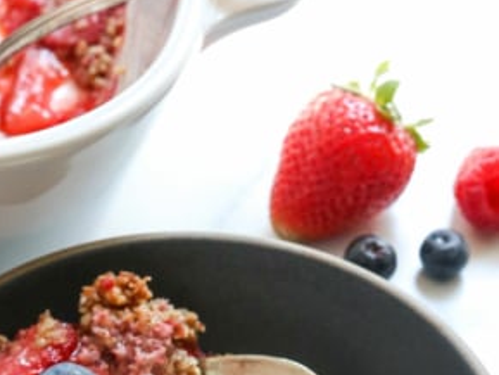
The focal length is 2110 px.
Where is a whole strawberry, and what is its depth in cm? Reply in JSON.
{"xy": [342, 161], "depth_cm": 53.7}
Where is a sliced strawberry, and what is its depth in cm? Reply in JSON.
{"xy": [28, 356], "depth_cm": 48.5}
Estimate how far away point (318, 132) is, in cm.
53.8
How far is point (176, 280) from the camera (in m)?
0.507
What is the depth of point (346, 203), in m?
0.543
